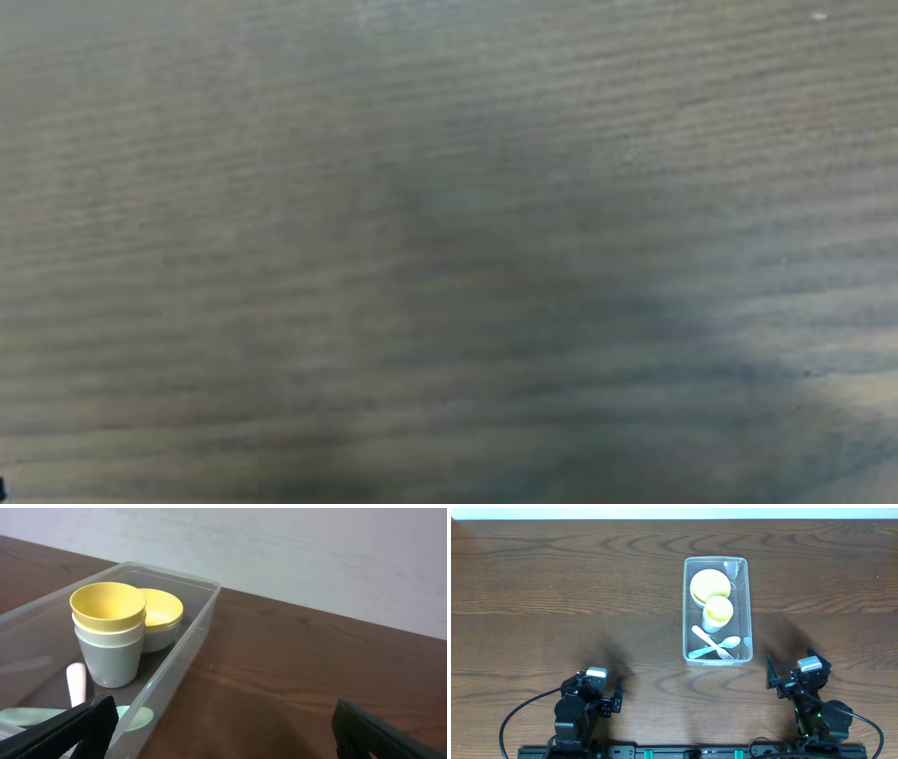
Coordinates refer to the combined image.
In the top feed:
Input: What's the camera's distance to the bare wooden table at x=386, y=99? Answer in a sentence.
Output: The bare wooden table at x=386, y=99 is at a depth of 24.2 cm.
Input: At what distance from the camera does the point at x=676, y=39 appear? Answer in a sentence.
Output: The distance between the lens and the point at x=676, y=39 is 23.9 cm.
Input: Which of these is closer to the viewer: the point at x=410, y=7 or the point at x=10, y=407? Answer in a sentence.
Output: Comparing the point at x=410, y=7 with the point at x=10, y=407, the nearer to the camera is the point at x=10, y=407.
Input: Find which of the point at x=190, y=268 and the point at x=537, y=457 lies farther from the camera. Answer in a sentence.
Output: Comparing the point at x=190, y=268 with the point at x=537, y=457, the object at greater depth is the point at x=190, y=268.
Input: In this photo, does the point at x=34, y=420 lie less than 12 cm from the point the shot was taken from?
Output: Nope.
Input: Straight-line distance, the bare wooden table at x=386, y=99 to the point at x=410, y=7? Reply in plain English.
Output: Straight-line distance, the bare wooden table at x=386, y=99 to the point at x=410, y=7: 3.1 cm.
